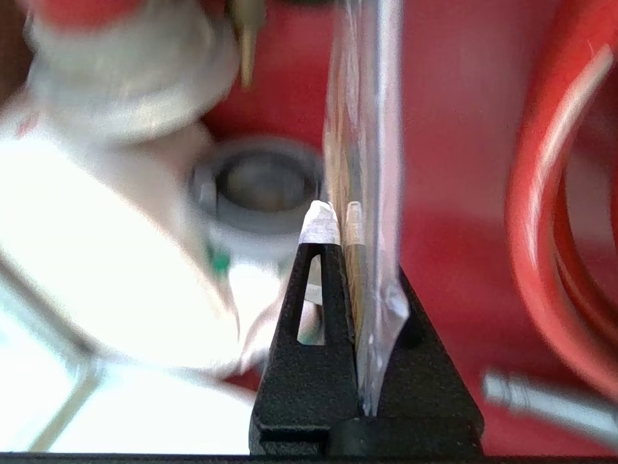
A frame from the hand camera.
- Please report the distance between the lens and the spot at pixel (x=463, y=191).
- Approximately 32.4 centimeters.
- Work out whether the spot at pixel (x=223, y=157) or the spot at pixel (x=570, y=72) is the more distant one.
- The spot at pixel (x=223, y=157).
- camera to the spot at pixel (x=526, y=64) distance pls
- Approximately 24.2 centimeters.
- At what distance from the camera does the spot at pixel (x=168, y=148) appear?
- Approximately 29.8 centimeters.
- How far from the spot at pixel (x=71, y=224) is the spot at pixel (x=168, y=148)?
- Approximately 8.7 centimeters.
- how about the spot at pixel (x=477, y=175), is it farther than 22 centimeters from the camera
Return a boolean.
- True
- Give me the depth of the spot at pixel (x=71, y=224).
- Approximately 29.0 centimeters.
